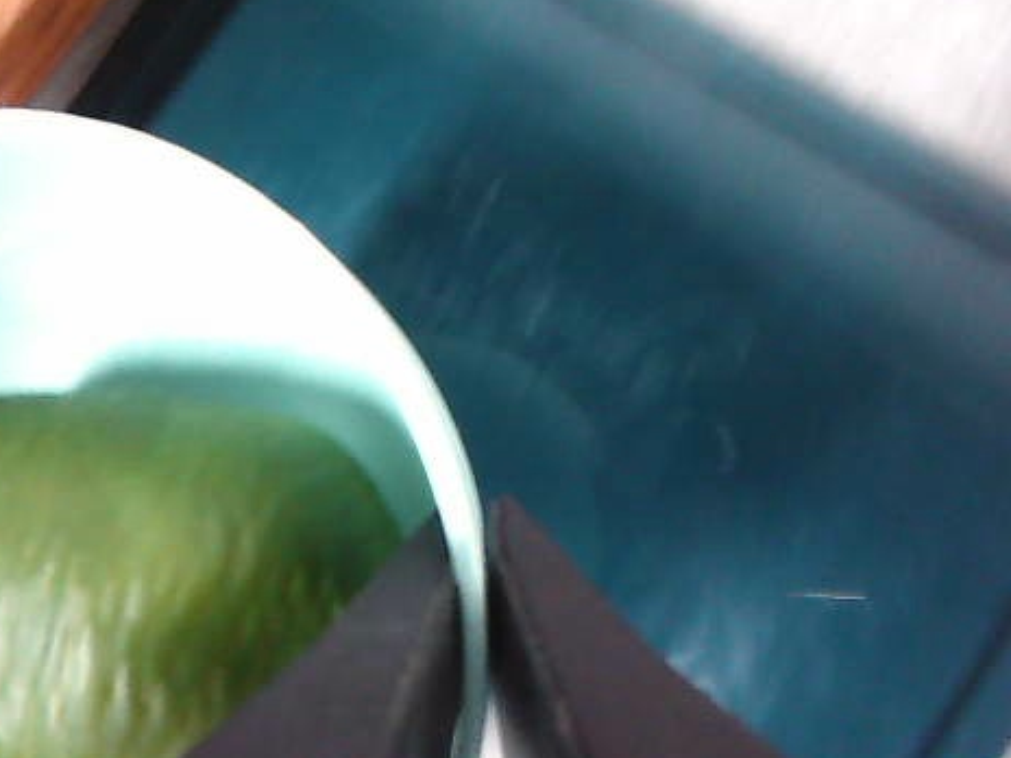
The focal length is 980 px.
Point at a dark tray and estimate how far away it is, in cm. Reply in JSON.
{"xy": [811, 393], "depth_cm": 22.3}
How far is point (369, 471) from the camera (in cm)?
14.0
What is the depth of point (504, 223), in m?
0.240
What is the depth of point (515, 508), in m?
0.117
